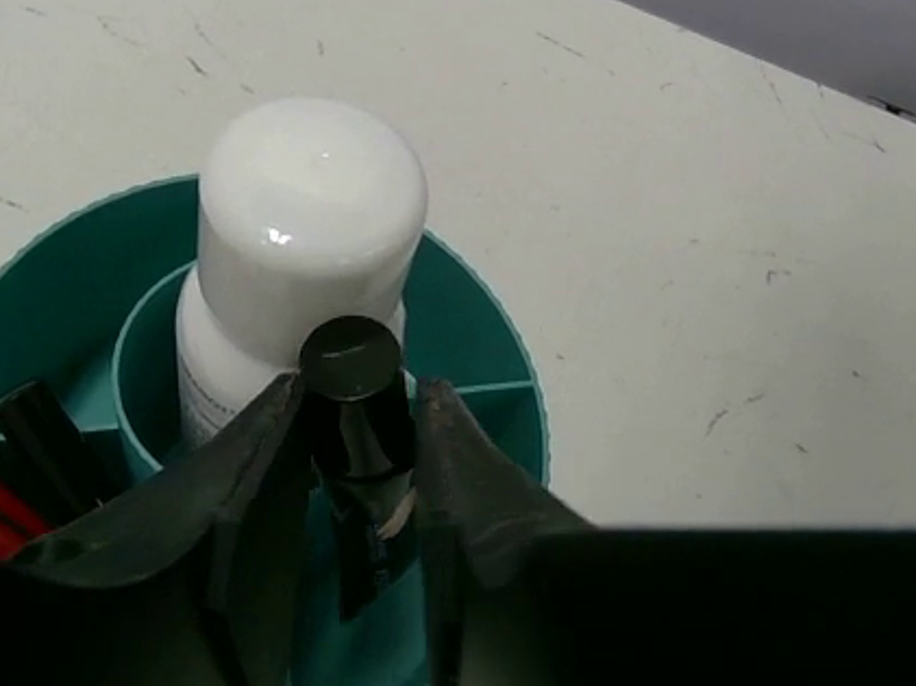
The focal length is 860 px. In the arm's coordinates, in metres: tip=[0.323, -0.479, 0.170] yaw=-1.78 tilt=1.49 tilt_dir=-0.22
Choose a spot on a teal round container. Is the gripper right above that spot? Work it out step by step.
Teal round container: pixel (77, 312)
Where the gripper would land: (362, 394)
Offset right in the image ≈ -0.070 m
Offset up in the image ≈ 0.060 m
Image right, in the arm's axes = (cos(yaw), sin(yaw)) = (cos(-1.78), sin(-1.78)) = (-0.208, -0.978)
Image up, in the arm's axes = (-sin(yaw), cos(yaw)) = (0.978, -0.208)
Move = offset right · image right + offset up · image up = -0.070 · (-0.208, -0.978) + 0.060 · (0.978, -0.208) = (0.073, 0.056) m
Target = tip + move = (0.323, -0.479) + (0.073, 0.056) = (0.396, -0.423) m
Length of the move = √(0.073² + 0.056²) = 0.092 m
Lined up (within 0.02 m)? 0.092 ≥ 0.02, so no
